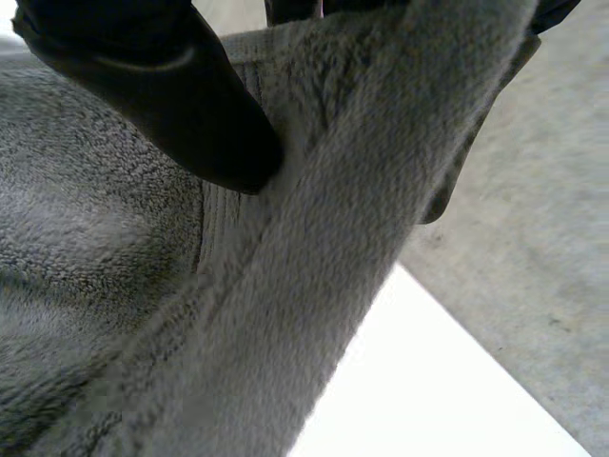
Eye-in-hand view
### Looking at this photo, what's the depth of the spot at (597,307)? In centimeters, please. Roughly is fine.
52 centimeters

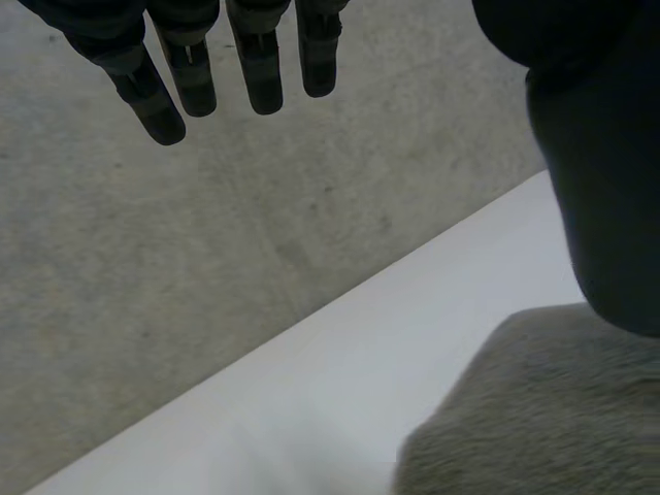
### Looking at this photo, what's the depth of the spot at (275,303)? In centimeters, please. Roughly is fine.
63 centimeters

